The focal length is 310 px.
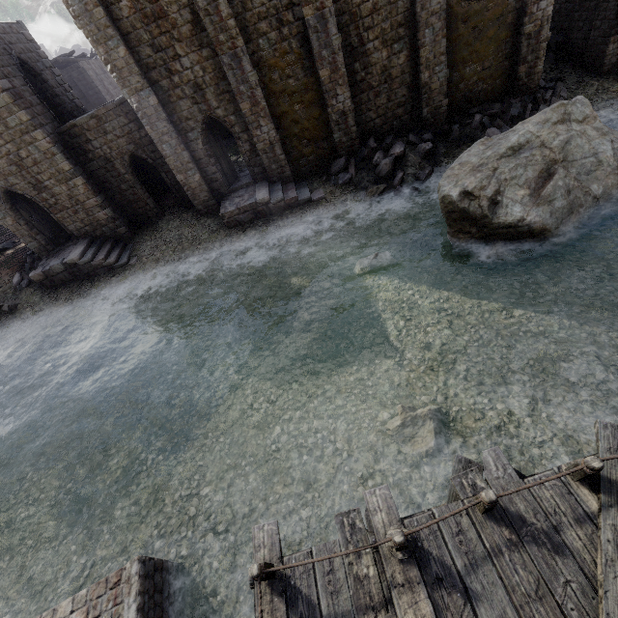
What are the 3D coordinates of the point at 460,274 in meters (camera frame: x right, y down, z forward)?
(5.90, -1.34, 12.07)

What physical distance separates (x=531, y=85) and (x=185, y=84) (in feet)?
59.8

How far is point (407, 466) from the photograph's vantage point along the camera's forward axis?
800 cm

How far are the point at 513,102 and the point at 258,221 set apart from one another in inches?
616

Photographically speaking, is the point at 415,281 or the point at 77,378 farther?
the point at 77,378

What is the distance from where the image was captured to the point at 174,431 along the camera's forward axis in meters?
10.9

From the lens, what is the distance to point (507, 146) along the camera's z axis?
1146 centimetres

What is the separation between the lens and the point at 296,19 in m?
14.2

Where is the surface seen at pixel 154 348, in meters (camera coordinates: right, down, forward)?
(-7.14, 1.80, 14.23)

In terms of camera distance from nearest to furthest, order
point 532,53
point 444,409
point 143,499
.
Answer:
1. point 444,409
2. point 143,499
3. point 532,53

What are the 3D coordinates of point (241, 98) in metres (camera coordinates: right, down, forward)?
(-3.40, -10.63, 15.64)

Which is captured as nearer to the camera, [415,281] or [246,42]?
[415,281]

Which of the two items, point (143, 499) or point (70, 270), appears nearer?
point (143, 499)

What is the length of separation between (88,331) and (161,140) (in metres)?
10.9

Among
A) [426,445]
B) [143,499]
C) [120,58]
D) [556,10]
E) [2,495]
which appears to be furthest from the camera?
[556,10]

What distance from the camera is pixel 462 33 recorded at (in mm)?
15164

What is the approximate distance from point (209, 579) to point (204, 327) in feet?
29.8

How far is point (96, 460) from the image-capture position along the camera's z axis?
11047mm

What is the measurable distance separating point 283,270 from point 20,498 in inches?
514

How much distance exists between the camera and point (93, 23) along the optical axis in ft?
43.4

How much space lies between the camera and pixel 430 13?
14273 millimetres

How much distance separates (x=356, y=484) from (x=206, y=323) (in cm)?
956

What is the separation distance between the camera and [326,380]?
1057 cm
